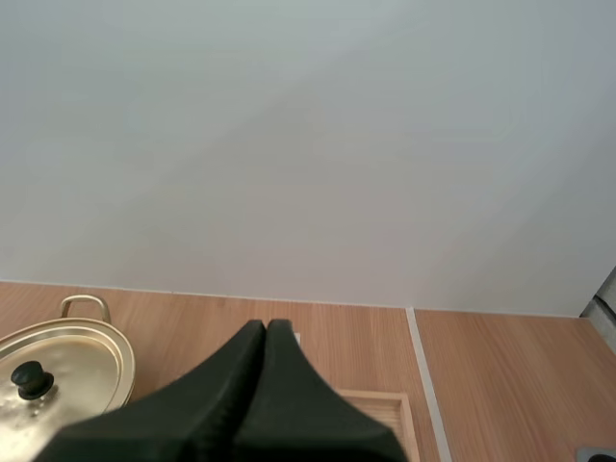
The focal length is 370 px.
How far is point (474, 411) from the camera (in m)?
0.427
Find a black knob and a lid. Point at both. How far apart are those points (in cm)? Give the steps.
Black knob: pixel (33, 380), depth ~ 32.7 cm
Lid: pixel (67, 368), depth ~ 36.5 cm
Difference across the image ~ 0.6 cm
Depth difference = 36.5 - 32.7 = 3.8 cm
Total distance = sqrt(difference across the image**2 + depth difference**2) = sqrt(0.6**2 + 3.8**2) = 3.8 cm
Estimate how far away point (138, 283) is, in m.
0.541
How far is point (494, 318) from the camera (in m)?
0.544
